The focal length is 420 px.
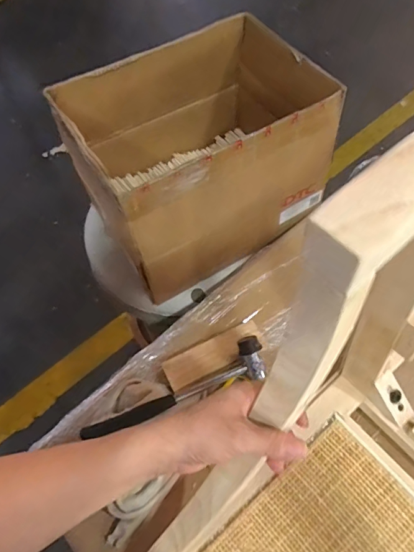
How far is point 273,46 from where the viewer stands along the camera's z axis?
0.749m

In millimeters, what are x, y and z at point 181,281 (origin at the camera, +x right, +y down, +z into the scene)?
(-47, 10, 770)

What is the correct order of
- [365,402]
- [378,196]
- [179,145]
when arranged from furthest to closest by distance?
[179,145]
[365,402]
[378,196]

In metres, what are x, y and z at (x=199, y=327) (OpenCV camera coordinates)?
(-0.012, 0.087, 0.719)

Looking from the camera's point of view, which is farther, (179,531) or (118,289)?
(118,289)

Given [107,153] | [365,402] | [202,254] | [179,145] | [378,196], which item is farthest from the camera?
[179,145]

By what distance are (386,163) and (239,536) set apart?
1.593 feet

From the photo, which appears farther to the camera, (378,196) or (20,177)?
(20,177)

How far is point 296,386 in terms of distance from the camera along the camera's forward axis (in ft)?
1.200

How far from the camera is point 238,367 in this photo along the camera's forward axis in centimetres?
64.5

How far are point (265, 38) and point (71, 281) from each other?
113.5 cm

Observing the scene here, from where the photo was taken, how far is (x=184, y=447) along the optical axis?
0.391 meters

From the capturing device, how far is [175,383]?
64.7 cm

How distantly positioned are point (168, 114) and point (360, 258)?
2.369ft

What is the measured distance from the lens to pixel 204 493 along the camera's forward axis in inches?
19.49

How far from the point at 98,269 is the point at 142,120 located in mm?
319

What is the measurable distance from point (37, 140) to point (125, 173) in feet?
4.787

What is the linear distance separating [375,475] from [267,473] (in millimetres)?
133

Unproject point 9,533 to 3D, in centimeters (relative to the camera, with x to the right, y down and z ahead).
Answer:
(-15.4, 20.1, 33.2)

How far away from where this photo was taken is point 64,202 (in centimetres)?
184.8

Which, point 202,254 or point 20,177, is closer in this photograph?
point 202,254

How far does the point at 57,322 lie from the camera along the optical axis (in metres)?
1.561

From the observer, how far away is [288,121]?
62.2cm
